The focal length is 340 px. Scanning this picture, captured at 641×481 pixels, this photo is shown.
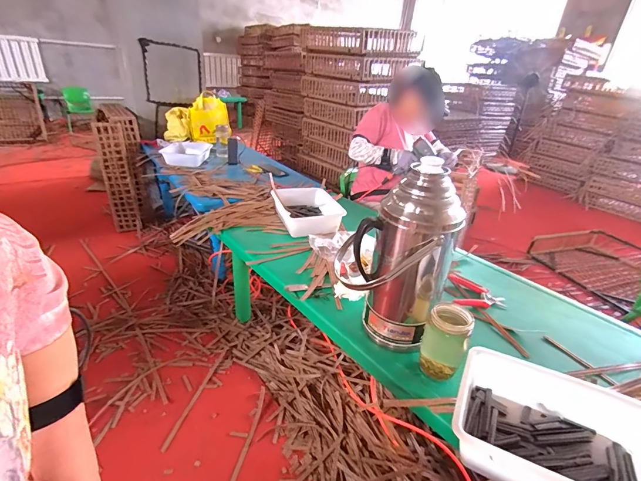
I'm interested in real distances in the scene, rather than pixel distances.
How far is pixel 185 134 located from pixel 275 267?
155.2cm

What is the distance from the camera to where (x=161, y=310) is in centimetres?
147.2

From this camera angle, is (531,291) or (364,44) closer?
(531,291)

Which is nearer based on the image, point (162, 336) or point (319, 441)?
point (319, 441)

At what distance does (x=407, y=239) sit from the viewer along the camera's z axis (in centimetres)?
61.6

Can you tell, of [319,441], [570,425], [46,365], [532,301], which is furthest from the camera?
[319,441]

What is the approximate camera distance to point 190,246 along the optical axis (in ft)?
6.17

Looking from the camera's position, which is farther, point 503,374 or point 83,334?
point 83,334

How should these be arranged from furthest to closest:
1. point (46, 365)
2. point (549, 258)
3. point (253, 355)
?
point (549, 258) > point (253, 355) > point (46, 365)

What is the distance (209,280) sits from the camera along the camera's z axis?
5.491ft

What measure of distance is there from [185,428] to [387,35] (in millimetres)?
2494

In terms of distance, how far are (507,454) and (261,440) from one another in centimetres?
77.6

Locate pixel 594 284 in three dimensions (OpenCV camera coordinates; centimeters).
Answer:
(172.7, 27.6, 212.1)

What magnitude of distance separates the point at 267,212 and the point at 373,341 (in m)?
0.70

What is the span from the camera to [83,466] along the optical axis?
311 millimetres

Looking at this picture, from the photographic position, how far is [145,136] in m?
2.16

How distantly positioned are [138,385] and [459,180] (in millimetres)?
1498

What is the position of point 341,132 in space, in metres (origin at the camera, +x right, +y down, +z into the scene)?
(0.175, -0.885, 2.747)

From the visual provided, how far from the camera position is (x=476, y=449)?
47.4 centimetres

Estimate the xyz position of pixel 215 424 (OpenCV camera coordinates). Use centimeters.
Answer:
(-32.6, 57.0, 104.1)

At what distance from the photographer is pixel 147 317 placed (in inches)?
56.28

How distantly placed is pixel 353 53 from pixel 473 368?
2252 mm

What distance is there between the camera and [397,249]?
2.081 ft
